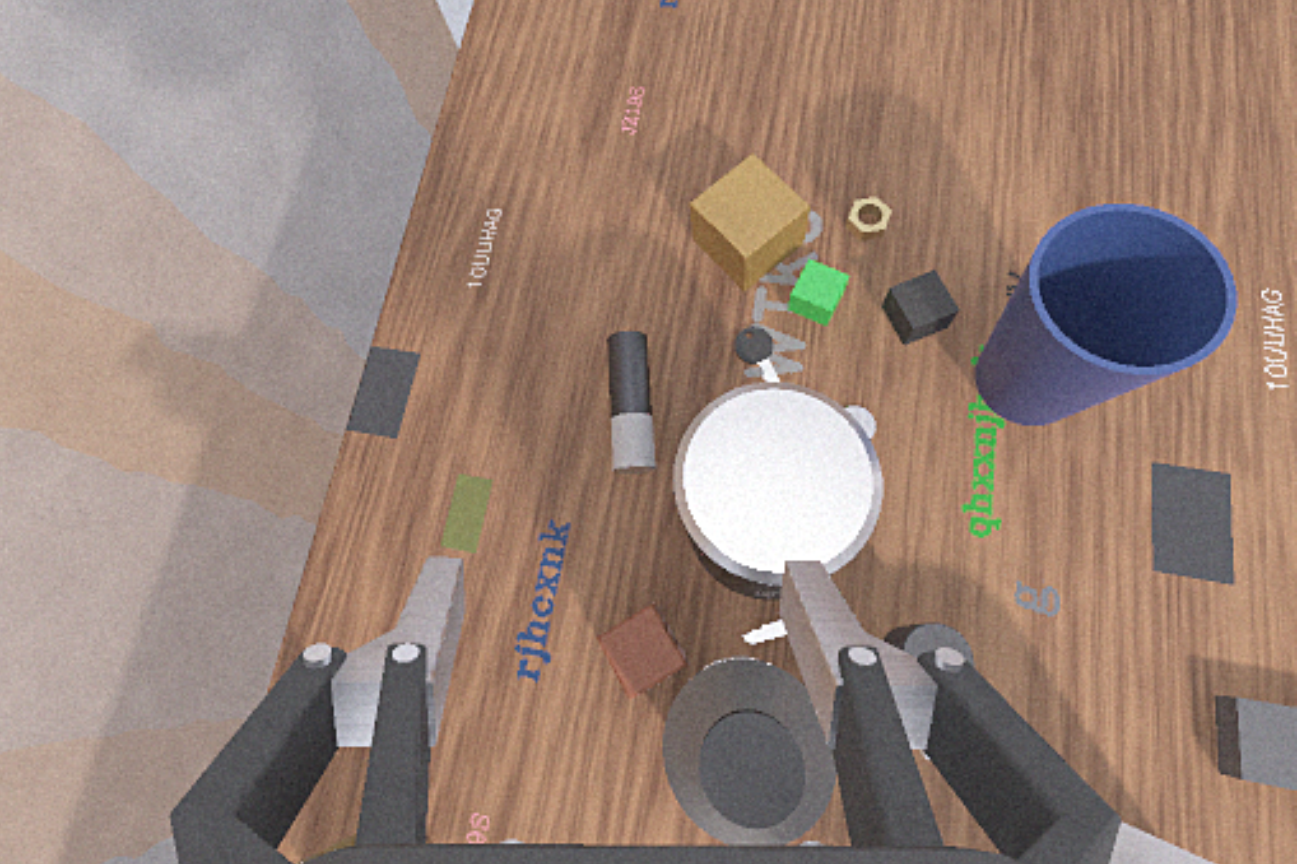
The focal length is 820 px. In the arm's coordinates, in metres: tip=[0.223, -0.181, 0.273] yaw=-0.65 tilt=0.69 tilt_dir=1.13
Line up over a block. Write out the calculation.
Block: at (643, 651)
Going straight down, the gripper lands at: (681, 618)
Offset right in the image ≈ -0.015 m
Offset up in the image ≈ -0.014 m
Image right, in the arm's axes = (cos(yaw), sin(yaw)) = (cos(-0.65), sin(-0.65)) = (0.796, -0.605)
Image up, in the arm's axes = (-sin(yaw), cos(yaw)) = (0.605, 0.796)
Move = offset right · image right + offset up · image up = -0.015 · (0.796, -0.605) + (-0.014) · (0.605, 0.796) = (-0.020, -0.002) m
New position = tip + move = (0.223, -0.181) + (-0.020, -0.002) = (0.203, -0.183) m
Distance to move = √((-0.020)² + (-0.002)²) = 0.02010 m
Lined up before the move (within 0.02 m)? 0.02010 ≥ 0.02, so no
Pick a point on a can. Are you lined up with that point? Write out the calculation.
Can: at (775, 485)
Going straight down, the gripper lands at: (681, 618)
Offset right in the image ≈ 0.042 m
Offset up in the image ≈ 0.042 m
Image right, in the arm's axes = (cos(yaw), sin(yaw)) = (cos(-0.65), sin(-0.65)) = (0.796, -0.605)
Image up, in the arm's axes = (-sin(yaw), cos(yaw)) = (0.605, 0.796)
Move = offset right · image right + offset up · image up = 0.042 · (0.796, -0.605) + 0.042 · (0.605, 0.796) = (0.059, 0.008) m
New position = tip + move = (0.223, -0.181) + (0.059, 0.008) = (0.282, -0.173) m
Distance to move = √(0.059² + 0.008²) = 0.060 m
Lined up (within 0.02 m)? 0.060 ≥ 0.02, so no
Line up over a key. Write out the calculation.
Key: at (758, 350)
Going straight down, the gripper lands at: (681, 618)
Offset right in the image ≈ 0.045 m
Offset up in the image ≈ 0.131 m
Image right, in the arm's axes = (cos(yaw), sin(yaw)) = (cos(-0.65), sin(-0.65)) = (0.796, -0.605)
Image up, in the arm's axes = (-sin(yaw), cos(yaw)) = (0.605, 0.796)
Move = offset right · image right + offset up · image up = 0.045 · (0.796, -0.605) + 0.131 · (0.605, 0.796) = (0.115, 0.077) m
New position = tip + move = (0.223, -0.181) + (0.115, 0.077) = (0.338, -0.104) m
Distance to move = √(0.115² + 0.077²) = 0.138 m
Lined up before the move (within 0.02 m)? 0.138 ≥ 0.02, so no
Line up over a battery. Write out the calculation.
Battery: at (630, 403)
Going straight down, the gripper lands at: (681, 618)
Offset right in the image ≈ -0.019 m
Offset up in the image ≈ 0.100 m
Image right, in the arm's axes = (cos(yaw), sin(yaw)) = (cos(-0.65), sin(-0.65)) = (0.796, -0.605)
Image up, in the arm's axes = (-sin(yaw), cos(yaw)) = (0.605, 0.796)
Move = offset right · image right + offset up · image up = -0.019 · (0.796, -0.605) + 0.100 · (0.605, 0.796) = (0.045, 0.091) m
New position = tip + move = (0.223, -0.181) + (0.045, 0.091) = (0.268, -0.090) m
Distance to move = √(0.045² + 0.091²) = 0.102 m
Lined up before the move (within 0.02 m)? 0.102 ≥ 0.02, so no
